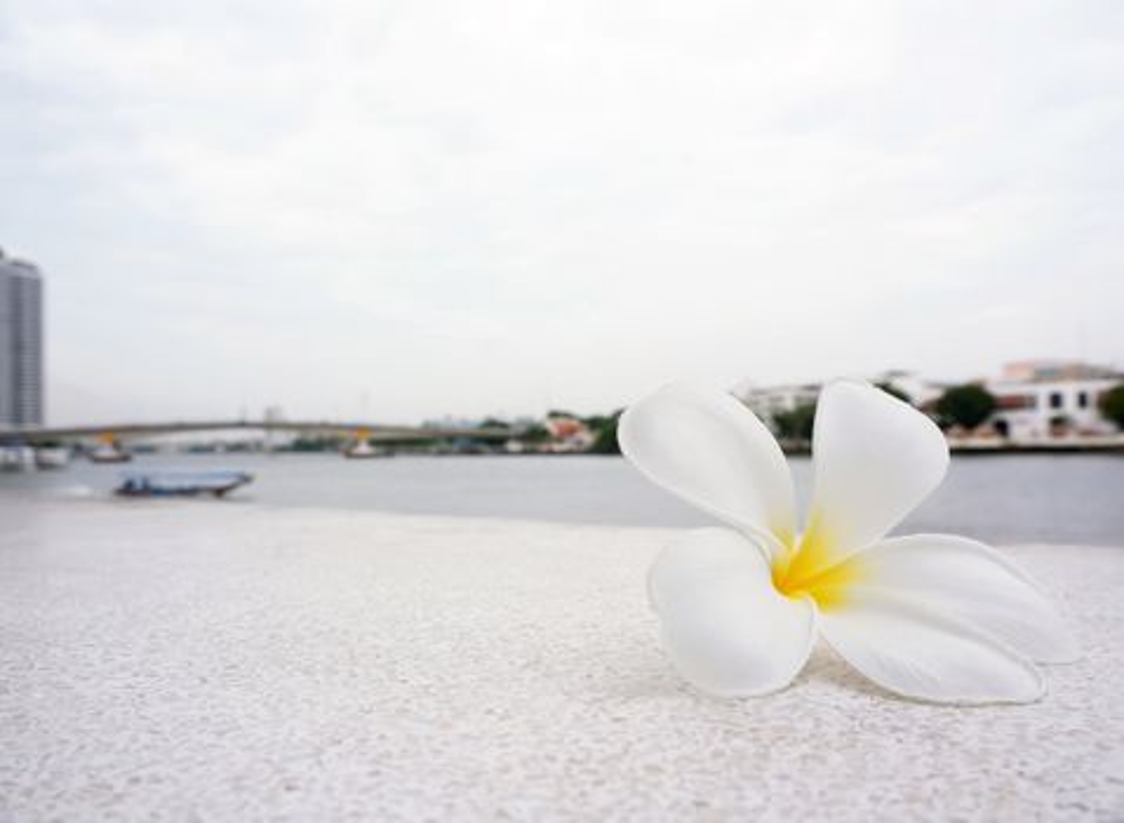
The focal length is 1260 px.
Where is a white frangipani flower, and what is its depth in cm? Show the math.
Pixel: (835, 556)
Endpoints: (619, 438), (1071, 659)
Apparent span = sqrt((1071 - 619)^2 + (659 - 438)^2) = 503 px
True span ≈ 7.2 cm
Depth = focal length * true span / apparent span = 1260 * 7.2 / 503 = 18.0 cm
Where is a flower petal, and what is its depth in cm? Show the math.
Pixel: (969, 591)
Endpoints: (875, 546), (1075, 645)
Apparent span = sqrt((1075 - 875)^2 + (645 - 546)^2) = 223 px
True span ≈ 3.2 cm
Depth = focal length * true span / apparent span = 1260 * 3.2 / 223 = 18.1 cm
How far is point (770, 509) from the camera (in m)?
0.187
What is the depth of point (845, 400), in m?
0.192
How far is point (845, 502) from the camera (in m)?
0.188
